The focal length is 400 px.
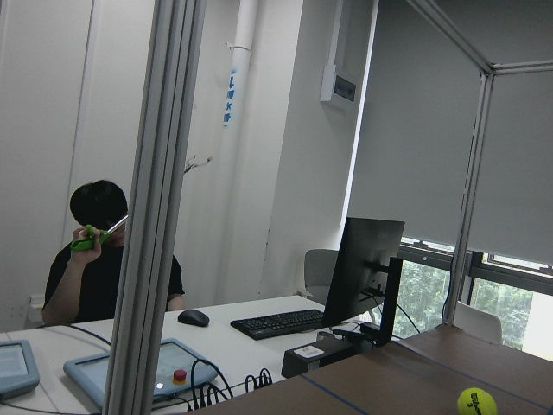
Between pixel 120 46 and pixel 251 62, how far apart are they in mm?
867

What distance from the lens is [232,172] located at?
2.675m

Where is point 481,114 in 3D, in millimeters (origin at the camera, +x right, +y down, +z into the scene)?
(733, -338, 1432)

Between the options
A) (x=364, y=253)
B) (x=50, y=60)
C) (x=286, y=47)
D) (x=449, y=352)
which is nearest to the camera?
(x=449, y=352)

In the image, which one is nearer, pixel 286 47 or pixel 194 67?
pixel 194 67

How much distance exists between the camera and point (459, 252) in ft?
4.590

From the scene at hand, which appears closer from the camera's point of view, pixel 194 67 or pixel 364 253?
pixel 194 67

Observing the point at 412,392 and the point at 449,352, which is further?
the point at 449,352

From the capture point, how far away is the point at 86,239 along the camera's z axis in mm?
1188

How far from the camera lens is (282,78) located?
2.498 metres

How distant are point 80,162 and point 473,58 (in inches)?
71.03

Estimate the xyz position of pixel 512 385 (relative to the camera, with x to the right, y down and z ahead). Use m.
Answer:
(0.526, 0.392, 0.888)

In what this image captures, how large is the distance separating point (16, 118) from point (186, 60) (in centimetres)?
166.6

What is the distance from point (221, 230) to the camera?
2690 millimetres

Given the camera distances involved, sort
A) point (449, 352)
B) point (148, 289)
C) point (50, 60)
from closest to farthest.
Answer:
point (148, 289)
point (449, 352)
point (50, 60)

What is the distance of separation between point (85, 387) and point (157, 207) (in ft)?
1.485

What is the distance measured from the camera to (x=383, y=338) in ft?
3.425

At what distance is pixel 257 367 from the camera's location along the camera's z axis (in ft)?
3.194

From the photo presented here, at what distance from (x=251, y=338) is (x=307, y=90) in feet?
6.027

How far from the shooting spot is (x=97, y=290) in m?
1.373

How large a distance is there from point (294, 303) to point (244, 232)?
1152 millimetres

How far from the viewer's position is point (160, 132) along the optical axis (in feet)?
1.814

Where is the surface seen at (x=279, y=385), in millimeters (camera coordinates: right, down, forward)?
(5, 324, 739)
